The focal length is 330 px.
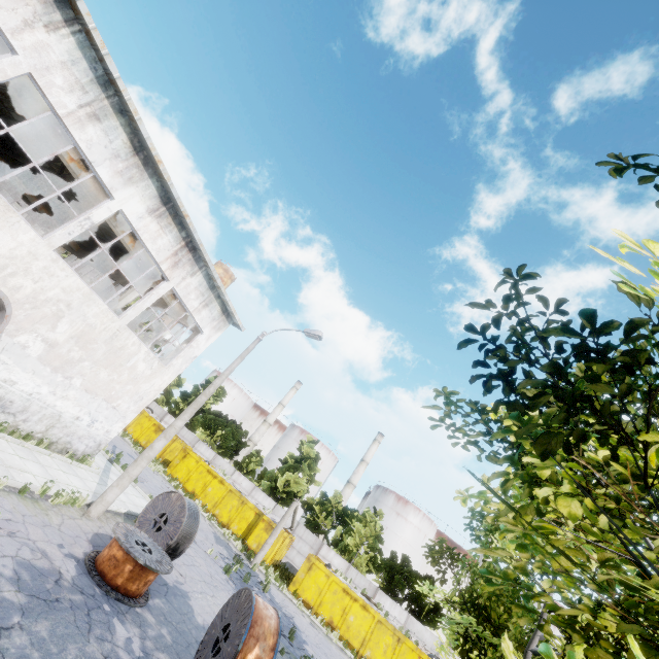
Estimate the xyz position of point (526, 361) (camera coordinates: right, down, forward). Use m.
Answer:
(1.60, 0.26, 2.68)

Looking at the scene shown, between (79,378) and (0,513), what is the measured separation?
7.19 meters

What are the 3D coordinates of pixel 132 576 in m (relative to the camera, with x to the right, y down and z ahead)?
(-5.07, 6.34, 8.47)

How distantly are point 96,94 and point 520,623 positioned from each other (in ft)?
49.2

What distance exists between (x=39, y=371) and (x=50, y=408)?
1.86 metres

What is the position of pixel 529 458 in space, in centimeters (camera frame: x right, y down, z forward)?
(154, 100, 254)

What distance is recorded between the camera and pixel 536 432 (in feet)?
8.93

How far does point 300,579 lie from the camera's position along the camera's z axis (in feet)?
76.5

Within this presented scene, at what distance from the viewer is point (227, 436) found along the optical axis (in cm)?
3959

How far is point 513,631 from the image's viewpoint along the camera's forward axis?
27.5ft

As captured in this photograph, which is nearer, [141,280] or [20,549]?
[20,549]

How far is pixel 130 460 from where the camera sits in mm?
23047

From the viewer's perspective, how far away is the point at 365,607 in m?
22.1

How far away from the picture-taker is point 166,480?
2639cm

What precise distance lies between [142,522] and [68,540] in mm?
3218

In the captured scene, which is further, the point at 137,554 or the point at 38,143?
the point at 38,143

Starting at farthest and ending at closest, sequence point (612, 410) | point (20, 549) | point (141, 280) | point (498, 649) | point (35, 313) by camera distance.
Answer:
point (141, 280) → point (35, 313) → point (498, 649) → point (20, 549) → point (612, 410)

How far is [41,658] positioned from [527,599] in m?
7.48

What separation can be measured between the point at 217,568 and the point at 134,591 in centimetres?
899

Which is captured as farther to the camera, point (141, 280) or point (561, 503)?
point (141, 280)

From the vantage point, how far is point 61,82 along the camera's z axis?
933 cm

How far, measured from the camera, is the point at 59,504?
10234 mm

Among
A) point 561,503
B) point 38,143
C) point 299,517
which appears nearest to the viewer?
point 561,503
